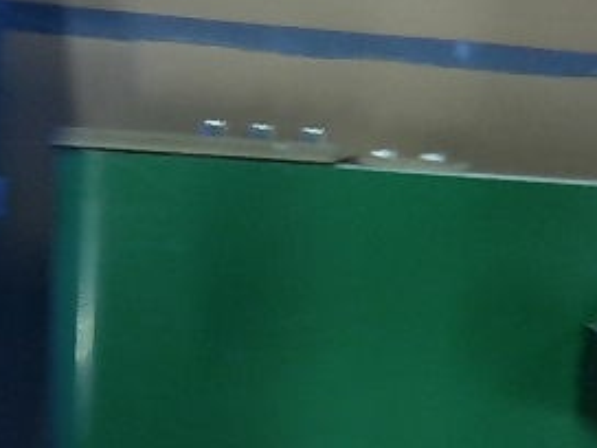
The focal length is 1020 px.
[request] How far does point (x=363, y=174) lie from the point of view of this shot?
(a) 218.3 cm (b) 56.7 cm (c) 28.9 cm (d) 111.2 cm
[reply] c
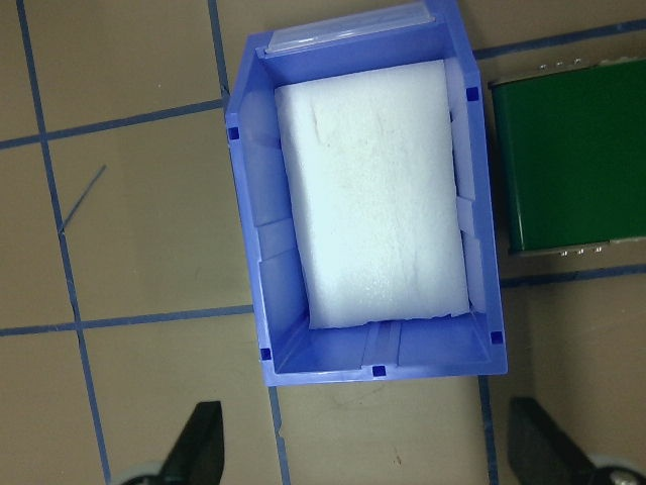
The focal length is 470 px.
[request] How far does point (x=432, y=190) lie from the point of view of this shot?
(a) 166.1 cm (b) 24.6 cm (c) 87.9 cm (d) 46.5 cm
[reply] d
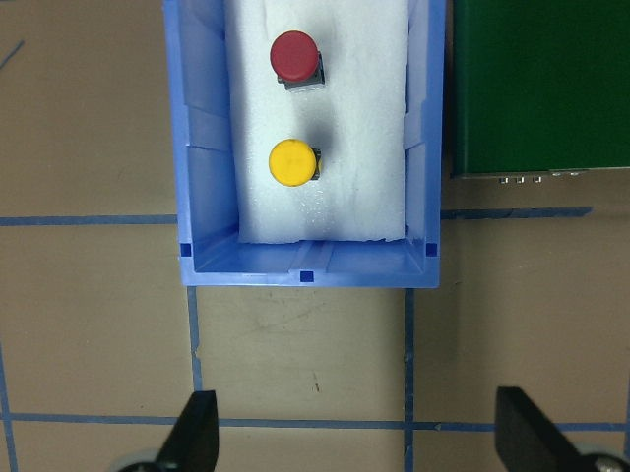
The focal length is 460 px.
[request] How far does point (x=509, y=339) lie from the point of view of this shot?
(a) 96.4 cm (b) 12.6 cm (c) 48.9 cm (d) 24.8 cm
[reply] c
